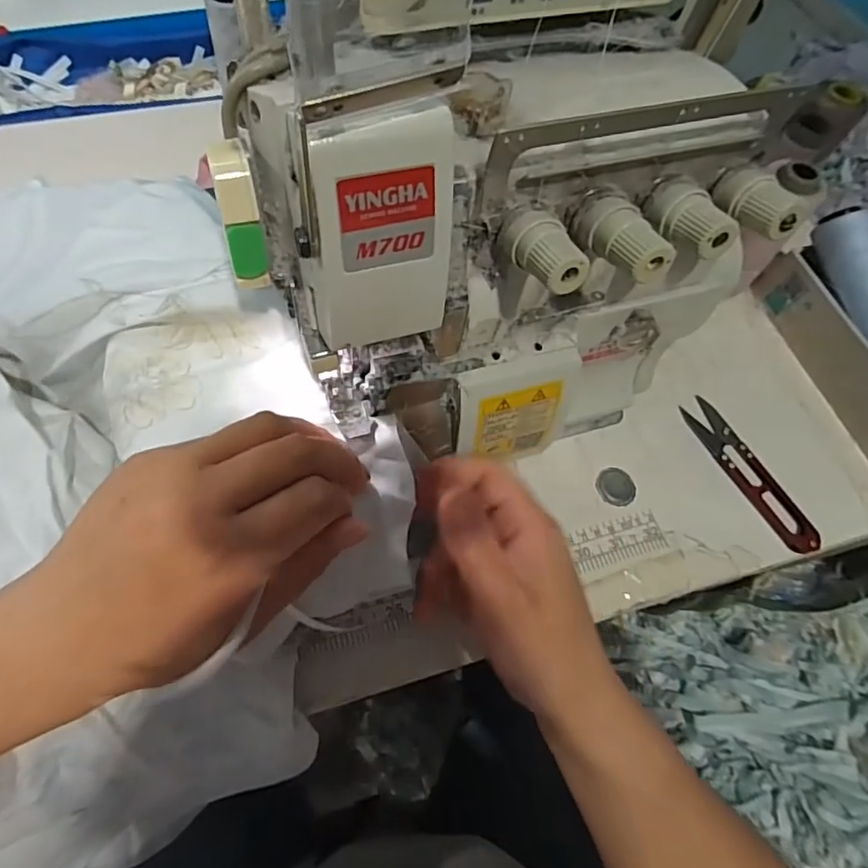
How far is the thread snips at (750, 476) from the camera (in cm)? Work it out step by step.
Endpoints: (695, 398), (820, 549)
True span ≈ 13.7 cm
Span in pixels = √((820 - 695)² + (549 - 398)²) = 196 px
Focal length ≈ 550 px
Distance = focal length × true span / span in pixels = 550 × 13.7 / 196 = 38.4 cm
